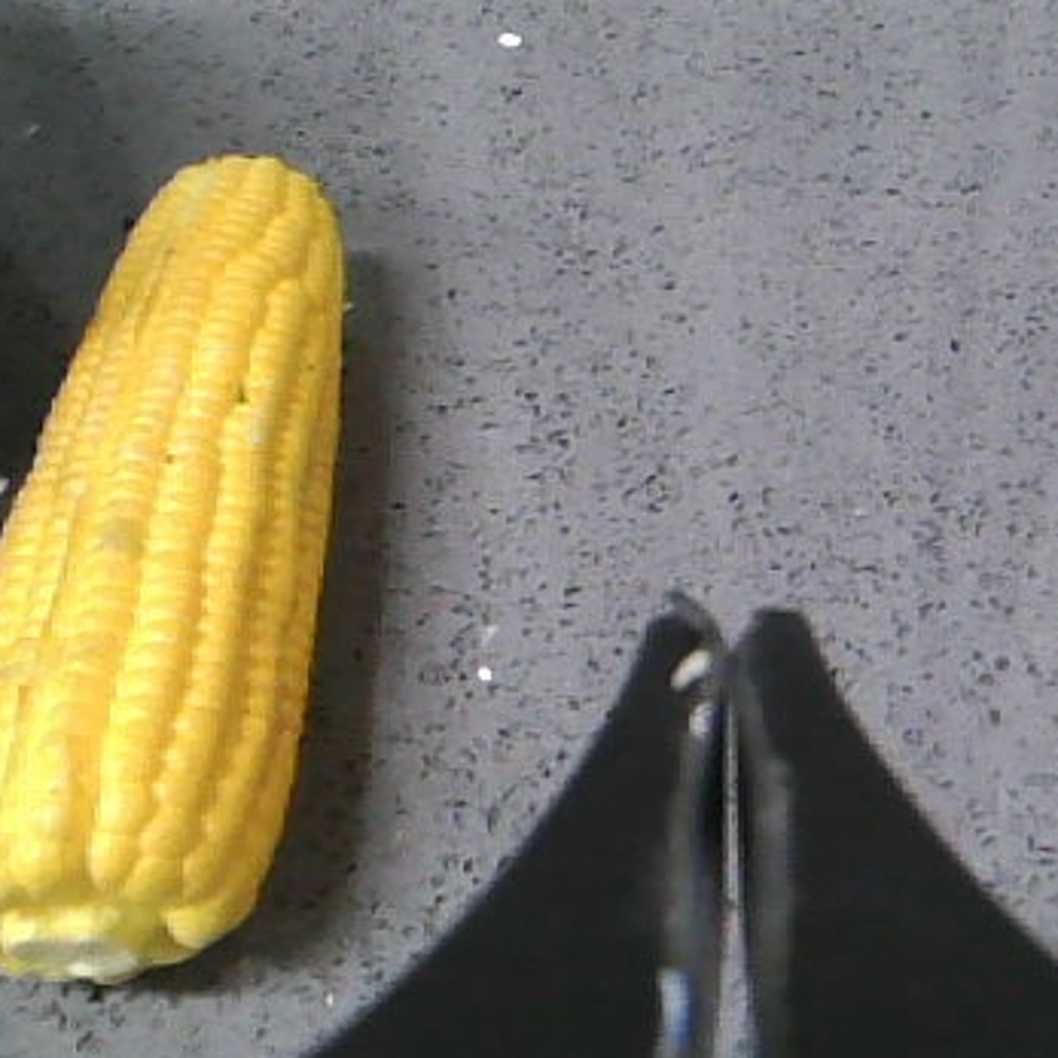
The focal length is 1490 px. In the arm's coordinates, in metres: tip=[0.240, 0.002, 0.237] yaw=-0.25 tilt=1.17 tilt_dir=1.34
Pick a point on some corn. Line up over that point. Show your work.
Corn: at (150, 559)
Spot straight below the gripper: below the image
Offset right in the image ≈ -0.089 m
Offset up in the image ≈ 0.077 m
Image right, in the arm's axes = (cos(yaw), sin(yaw)) = (cos(-0.25), sin(-0.25)) = (0.969, -0.247)
Image up, in the arm's axes = (-sin(yaw), cos(yaw)) = (0.247, 0.969)
Move = offset right × image right + offset up × image up = -0.089 × (0.969, -0.247) + 0.077 × (0.247, 0.969) = (-0.067, 0.097) m
Goal = tip + move = (0.240, 0.002) + (-0.067, 0.097) = (0.173, 0.099) m
Distance to move = √((-0.067)² + 0.097²) = 0.118 m
Lined up before the move (within 0.02 m)? 0.118 ≥ 0.02, so no
